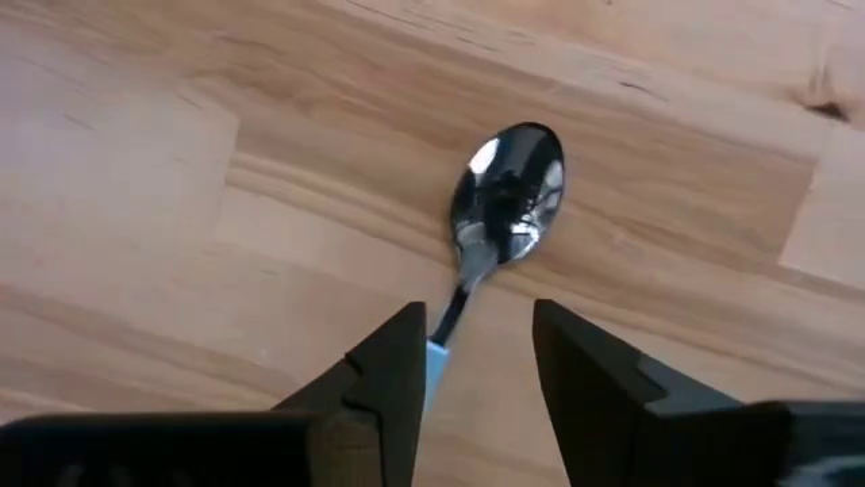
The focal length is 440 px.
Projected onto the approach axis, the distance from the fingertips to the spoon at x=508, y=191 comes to 3 cm.
